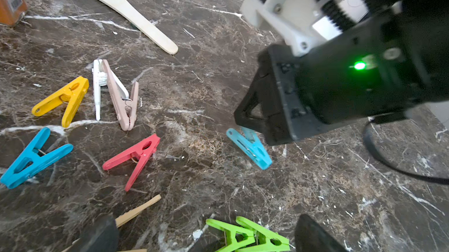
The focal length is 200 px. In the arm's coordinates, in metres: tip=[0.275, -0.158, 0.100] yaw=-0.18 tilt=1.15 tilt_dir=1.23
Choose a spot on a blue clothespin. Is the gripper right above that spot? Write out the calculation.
Blue clothespin: at (18, 174)
Where the gripper would land: (167, 247)
Gap right in the picture: about -0.122 m
Gap up in the picture: about 0.041 m
Picture right, in the arm's axes = (cos(yaw), sin(yaw)) = (cos(-0.18), sin(-0.18)) = (0.984, -0.179)
Picture up, in the arm's axes = (-sin(yaw), cos(yaw)) = (0.179, 0.984)
Move = gap right * picture right + gap up * picture up = -0.122 * (0.984, -0.179) + 0.041 * (0.179, 0.984) = (-0.113, 0.062) m
New position = tip + move = (0.275, -0.158) + (-0.113, 0.062) = (0.162, -0.096) m
Length of the move = sqrt((-0.113)^2 + 0.062^2) = 0.129 m
Lined up (within 0.02 m)? 0.129 >= 0.02, so no
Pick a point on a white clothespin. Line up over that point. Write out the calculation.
White clothespin: at (99, 75)
Where the gripper would land: (167, 247)
Gap right in the picture: about -0.096 m
Gap up in the picture: about 0.148 m
Picture right, in the arm's axes = (cos(yaw), sin(yaw)) = (cos(-0.18), sin(-0.18)) = (0.984, -0.179)
Picture up, in the arm's axes = (-sin(yaw), cos(yaw)) = (0.179, 0.984)
Move = gap right * picture right + gap up * picture up = -0.096 * (0.984, -0.179) + 0.148 * (0.179, 0.984) = (-0.068, 0.163) m
New position = tip + move = (0.275, -0.158) + (-0.068, 0.163) = (0.207, 0.005) m
Length of the move = sqrt((-0.068)^2 + 0.163^2) = 0.177 m
Lined up before moving (within 0.02 m)? 0.177 >= 0.02, so no
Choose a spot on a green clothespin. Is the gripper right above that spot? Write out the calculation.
Green clothespin: at (231, 229)
Where the gripper would land: (167, 247)
Gap right in the picture: about 0.057 m
Gap up in the picture: about 0.013 m
Picture right, in the arm's axes = (cos(yaw), sin(yaw)) = (cos(-0.18), sin(-0.18)) = (0.984, -0.179)
Picture up, in the arm's axes = (-sin(yaw), cos(yaw)) = (0.179, 0.984)
Move = gap right * picture right + gap up * picture up = 0.057 * (0.984, -0.179) + 0.013 * (0.179, 0.984) = (0.058, 0.003) m
New position = tip + move = (0.275, -0.158) + (0.058, 0.003) = (0.333, -0.155) m
Length of the move = sqrt(0.058^2 + 0.003^2) = 0.058 m
Lined up (within 0.02 m)? 0.058 >= 0.02, so no
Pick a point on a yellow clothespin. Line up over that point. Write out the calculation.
Yellow clothespin: at (72, 93)
Where the gripper would land: (167, 247)
Gap right in the picture: about -0.113 m
Gap up in the picture: about 0.120 m
Picture right, in the arm's axes = (cos(yaw), sin(yaw)) = (cos(-0.18), sin(-0.18)) = (0.984, -0.179)
Picture up, in the arm's axes = (-sin(yaw), cos(yaw)) = (0.179, 0.984)
Move = gap right * picture right + gap up * picture up = -0.113 * (0.984, -0.179) + 0.120 * (0.179, 0.984) = (-0.090, 0.138) m
New position = tip + move = (0.275, -0.158) + (-0.090, 0.138) = (0.185, -0.020) m
Length of the move = sqrt((-0.090)^2 + 0.138^2) = 0.165 m
Lined up before moving (within 0.02 m)? 0.165 >= 0.02, so no
